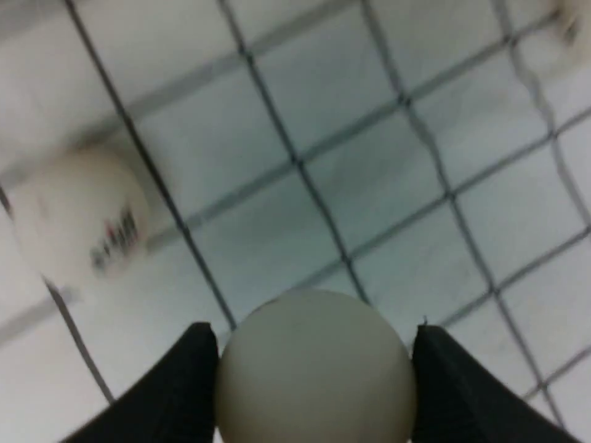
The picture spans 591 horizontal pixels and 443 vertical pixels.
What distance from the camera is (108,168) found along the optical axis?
7.67 inches

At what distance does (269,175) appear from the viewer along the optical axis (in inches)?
8.21

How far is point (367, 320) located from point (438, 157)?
4.89 inches

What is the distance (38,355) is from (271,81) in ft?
0.417

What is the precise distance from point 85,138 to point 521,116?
16.9cm

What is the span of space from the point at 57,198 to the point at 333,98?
10.5cm

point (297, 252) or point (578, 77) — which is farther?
point (578, 77)

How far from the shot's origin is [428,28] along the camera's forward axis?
0.221m

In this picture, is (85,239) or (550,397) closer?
(85,239)

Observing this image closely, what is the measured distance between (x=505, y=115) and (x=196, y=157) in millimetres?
126

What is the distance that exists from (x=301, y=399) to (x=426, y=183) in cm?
13.8

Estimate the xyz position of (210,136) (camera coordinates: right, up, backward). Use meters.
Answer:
(-0.031, 0.031, -0.204)

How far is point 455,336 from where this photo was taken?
22.0 centimetres

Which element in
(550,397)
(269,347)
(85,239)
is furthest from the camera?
(550,397)

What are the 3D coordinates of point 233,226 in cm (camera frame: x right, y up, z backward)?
(-2.3, -0.2, -20.5)

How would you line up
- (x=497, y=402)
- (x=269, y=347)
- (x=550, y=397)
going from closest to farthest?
(x=497, y=402)
(x=269, y=347)
(x=550, y=397)

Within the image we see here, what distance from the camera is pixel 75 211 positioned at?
0.185 meters

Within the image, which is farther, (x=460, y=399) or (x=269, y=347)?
(x=269, y=347)

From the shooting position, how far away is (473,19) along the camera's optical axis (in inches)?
8.88

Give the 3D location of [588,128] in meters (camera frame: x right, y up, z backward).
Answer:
(0.124, 0.039, -0.234)

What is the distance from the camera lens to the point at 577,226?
0.762 ft

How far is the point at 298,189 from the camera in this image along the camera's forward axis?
0.211 m

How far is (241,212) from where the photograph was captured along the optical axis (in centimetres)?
20.6
